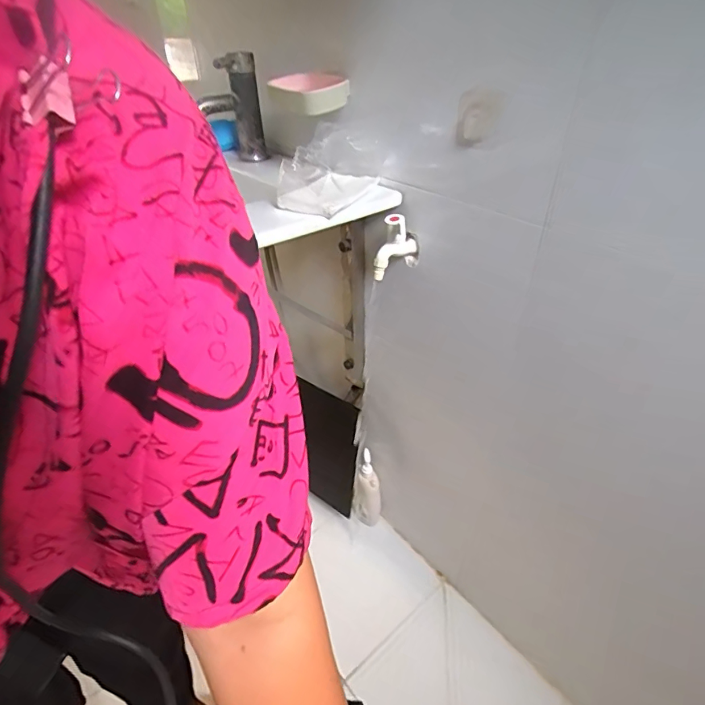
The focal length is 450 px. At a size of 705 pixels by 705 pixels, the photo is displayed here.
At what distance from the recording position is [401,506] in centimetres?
105.5

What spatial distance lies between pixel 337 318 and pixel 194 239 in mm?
678

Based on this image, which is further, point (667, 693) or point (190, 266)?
point (667, 693)

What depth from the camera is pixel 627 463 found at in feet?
2.185

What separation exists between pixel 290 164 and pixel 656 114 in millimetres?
397

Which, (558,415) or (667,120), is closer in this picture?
(667,120)

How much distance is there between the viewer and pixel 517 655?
0.887 m

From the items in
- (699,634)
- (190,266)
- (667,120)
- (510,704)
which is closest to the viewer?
(190,266)

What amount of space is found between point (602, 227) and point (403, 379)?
0.464 m

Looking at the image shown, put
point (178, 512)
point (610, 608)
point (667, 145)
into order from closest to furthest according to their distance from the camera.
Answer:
point (178, 512)
point (667, 145)
point (610, 608)

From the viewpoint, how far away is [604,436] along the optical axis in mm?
669

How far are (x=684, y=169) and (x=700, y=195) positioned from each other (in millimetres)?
40

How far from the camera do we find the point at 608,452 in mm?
676

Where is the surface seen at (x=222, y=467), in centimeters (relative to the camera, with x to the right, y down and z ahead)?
(-6.1, 5.4, 21.2)

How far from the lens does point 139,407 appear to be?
18.6 centimetres

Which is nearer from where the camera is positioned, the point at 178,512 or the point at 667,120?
the point at 178,512

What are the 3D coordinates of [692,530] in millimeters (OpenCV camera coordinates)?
(485, 254, 647)

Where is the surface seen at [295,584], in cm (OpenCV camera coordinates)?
(-3.1, 12.7, 24.9)

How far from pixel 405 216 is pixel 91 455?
0.568m

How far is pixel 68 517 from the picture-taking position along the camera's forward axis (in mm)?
210

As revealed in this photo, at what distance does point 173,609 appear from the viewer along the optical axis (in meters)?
0.245

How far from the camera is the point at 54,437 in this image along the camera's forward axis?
0.178m

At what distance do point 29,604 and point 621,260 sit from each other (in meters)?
0.578
